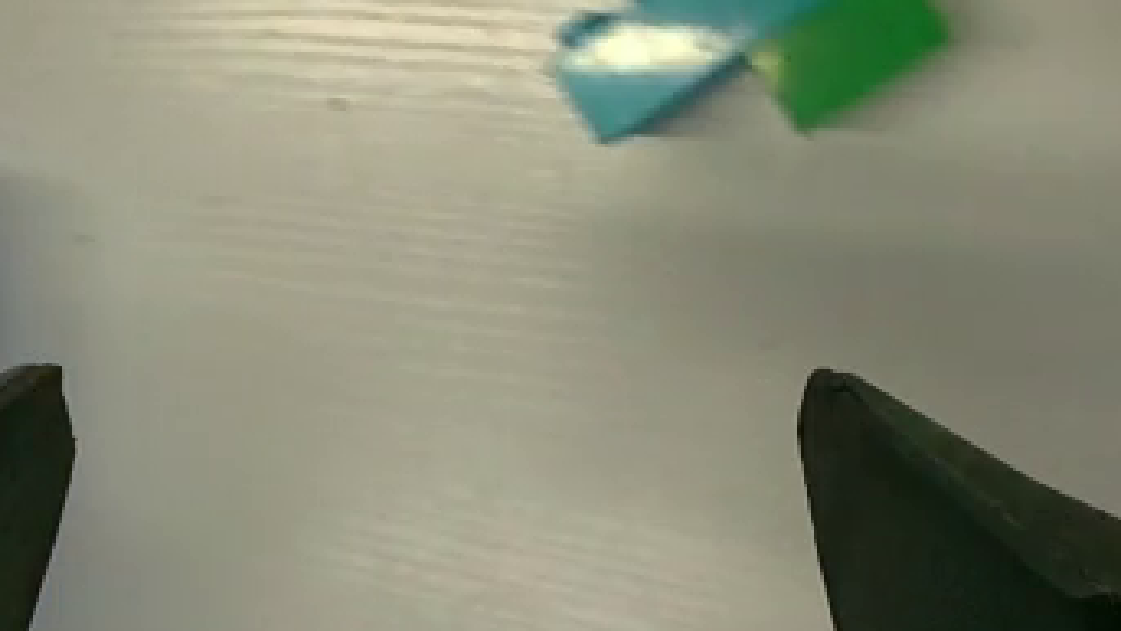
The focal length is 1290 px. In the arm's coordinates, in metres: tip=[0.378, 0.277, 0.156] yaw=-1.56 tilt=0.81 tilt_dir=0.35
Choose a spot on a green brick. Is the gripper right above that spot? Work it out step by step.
Green brick: pixel (848, 50)
Where the gripper would land: (668, 259)
Error right in the image ~ 0.037 m
Error up in the image ~ 0.044 m
Image right, in the arm's axes = (cos(yaw), sin(yaw)) = (cos(-1.56), sin(-1.56)) = (0.011, -1.000)
Image up, in the arm's axes = (-sin(yaw), cos(yaw)) = (1.000, 0.011)
Move = error right * image right + error up * image up = 0.037 * (0.011, -1.000) + 0.044 * (1.000, 0.011) = (0.044, -0.037) m
New position = tip + move = (0.378, 0.277) + (0.044, -0.037) = (0.422, 0.240) m
Length of the move = sqrt(0.044**2 + (-0.037)**2) = 0.057 m
Lined up (within 0.02 m)? 0.057 >= 0.02, so no
